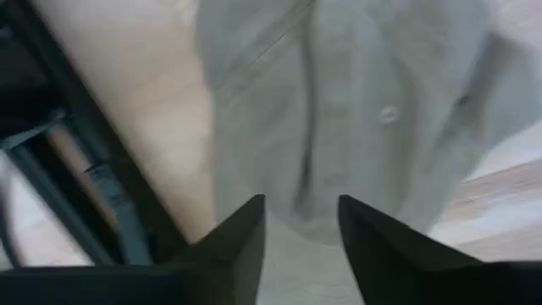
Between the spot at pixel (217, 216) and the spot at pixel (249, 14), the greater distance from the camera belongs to the spot at pixel (217, 216).
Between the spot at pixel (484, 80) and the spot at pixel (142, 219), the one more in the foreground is the spot at pixel (484, 80).
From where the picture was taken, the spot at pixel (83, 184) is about eighteen centimetres away.
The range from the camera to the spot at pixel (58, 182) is eighteen centimetres.
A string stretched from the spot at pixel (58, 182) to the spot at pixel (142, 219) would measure six centimetres.
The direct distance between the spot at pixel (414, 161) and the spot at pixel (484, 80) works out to five centimetres.
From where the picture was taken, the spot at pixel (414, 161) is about sixteen centimetres away.
